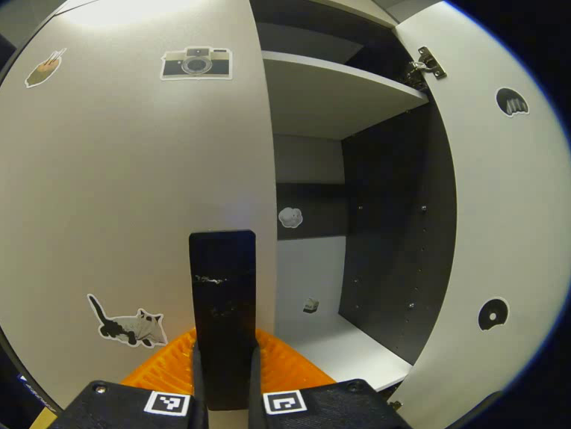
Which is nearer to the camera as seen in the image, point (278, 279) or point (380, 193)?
point (380, 193)

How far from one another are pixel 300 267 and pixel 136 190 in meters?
0.395

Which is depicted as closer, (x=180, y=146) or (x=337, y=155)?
(x=180, y=146)

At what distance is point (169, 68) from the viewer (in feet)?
0.396

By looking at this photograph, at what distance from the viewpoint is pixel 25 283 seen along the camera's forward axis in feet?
0.283

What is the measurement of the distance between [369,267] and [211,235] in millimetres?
393

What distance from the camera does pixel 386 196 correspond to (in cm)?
37.8

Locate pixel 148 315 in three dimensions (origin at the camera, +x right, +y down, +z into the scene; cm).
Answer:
(-8.1, 7.3, 11.8)

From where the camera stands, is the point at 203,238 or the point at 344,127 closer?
the point at 203,238

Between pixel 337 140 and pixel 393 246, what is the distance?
0.272 meters

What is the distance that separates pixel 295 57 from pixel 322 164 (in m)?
0.288

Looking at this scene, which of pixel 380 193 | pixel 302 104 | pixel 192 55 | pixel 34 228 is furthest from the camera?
pixel 380 193

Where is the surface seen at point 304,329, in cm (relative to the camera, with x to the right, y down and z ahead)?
(5.2, 25.9, 43.1)

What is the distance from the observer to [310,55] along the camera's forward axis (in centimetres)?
37.7

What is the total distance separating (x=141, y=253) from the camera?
118 millimetres

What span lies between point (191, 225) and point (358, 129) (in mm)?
402

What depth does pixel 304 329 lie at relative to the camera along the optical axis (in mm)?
431

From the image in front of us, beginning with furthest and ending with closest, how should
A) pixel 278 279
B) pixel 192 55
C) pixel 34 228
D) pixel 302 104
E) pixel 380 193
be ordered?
pixel 278 279, pixel 380 193, pixel 302 104, pixel 192 55, pixel 34 228

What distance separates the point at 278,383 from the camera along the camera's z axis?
7.4cm

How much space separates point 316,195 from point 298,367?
0.406 metres

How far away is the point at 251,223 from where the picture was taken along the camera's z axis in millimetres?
136

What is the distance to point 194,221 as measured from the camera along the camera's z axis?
127 millimetres

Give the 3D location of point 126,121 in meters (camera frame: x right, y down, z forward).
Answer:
(-0.094, -0.068, 0.113)
